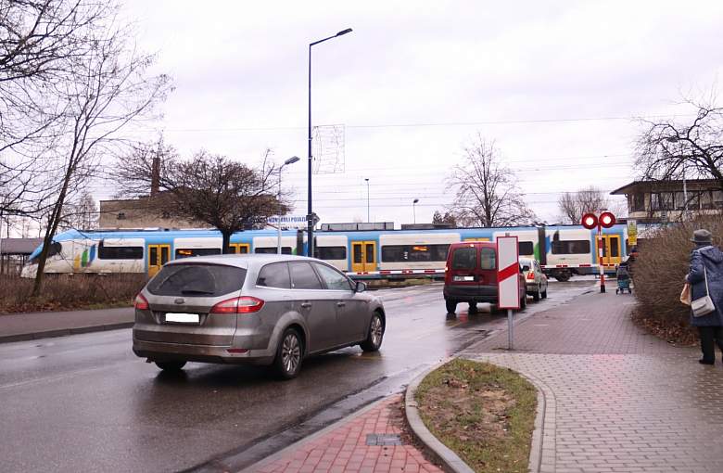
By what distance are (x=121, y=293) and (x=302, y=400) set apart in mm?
15431

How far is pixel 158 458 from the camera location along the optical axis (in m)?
4.63

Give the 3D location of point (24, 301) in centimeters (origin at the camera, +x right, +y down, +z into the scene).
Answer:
(-980, 190, 1762)

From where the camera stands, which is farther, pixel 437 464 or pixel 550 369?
pixel 550 369

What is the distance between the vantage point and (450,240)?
3769 cm

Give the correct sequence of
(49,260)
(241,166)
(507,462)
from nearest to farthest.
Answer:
(507,462), (241,166), (49,260)

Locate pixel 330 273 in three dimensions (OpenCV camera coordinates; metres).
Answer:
(-0.47, 0.56, 9.21)

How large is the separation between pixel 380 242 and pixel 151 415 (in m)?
32.5

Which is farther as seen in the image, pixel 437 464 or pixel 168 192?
pixel 168 192

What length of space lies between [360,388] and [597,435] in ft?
10.2

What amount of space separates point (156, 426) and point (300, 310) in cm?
276

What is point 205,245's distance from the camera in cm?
3791

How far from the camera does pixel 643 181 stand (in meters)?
18.4

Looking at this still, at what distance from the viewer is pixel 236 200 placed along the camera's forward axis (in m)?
26.1

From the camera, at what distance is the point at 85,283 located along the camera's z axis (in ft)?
63.5

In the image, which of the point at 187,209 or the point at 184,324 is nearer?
the point at 184,324

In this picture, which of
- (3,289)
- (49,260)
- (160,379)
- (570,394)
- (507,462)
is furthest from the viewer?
(49,260)

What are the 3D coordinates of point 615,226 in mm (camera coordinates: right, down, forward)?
(15100, -578, 35969)

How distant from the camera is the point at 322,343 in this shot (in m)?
8.45

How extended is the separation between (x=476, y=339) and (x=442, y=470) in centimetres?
752

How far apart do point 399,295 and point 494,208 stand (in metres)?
23.7

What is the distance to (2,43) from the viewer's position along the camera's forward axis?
39.7 ft

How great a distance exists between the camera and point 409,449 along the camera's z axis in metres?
4.68
